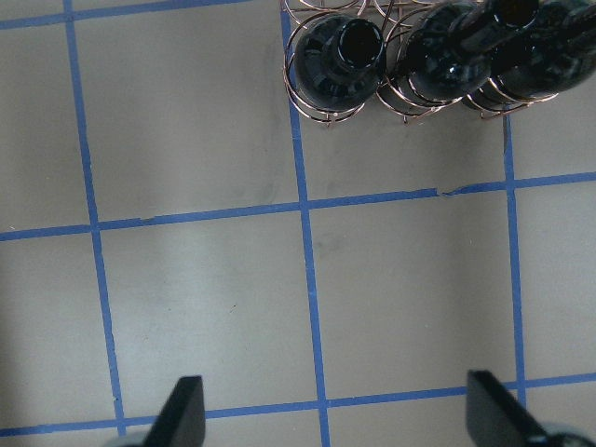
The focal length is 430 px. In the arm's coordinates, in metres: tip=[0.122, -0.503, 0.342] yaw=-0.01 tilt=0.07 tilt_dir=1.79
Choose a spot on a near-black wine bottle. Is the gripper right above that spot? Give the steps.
Near-black wine bottle: at (545, 62)
Going straight down, the gripper lands at: (316, 266)
Error right in the picture ≈ 0.171 m
Error up in the picture ≈ 0.173 m
Picture right, in the arm's axes = (cos(yaw), sin(yaw)) = (cos(-0.01), sin(-0.01)) = (1.000, -0.010)
Picture up, in the arm's axes = (-sin(yaw), cos(yaw)) = (0.010, 1.000)
Move = error right × picture right + error up × picture up = 0.171 × (1.000, -0.010) + 0.173 × (0.010, 1.000) = (0.173, 0.171) m
Goal = tip + move = (0.122, -0.503) + (0.173, 0.171) = (0.295, -0.332) m
Distance to move = √(0.173² + 0.171²) = 0.243 m
Lined up (within 0.02 m)? 0.243 ≥ 0.02, so no
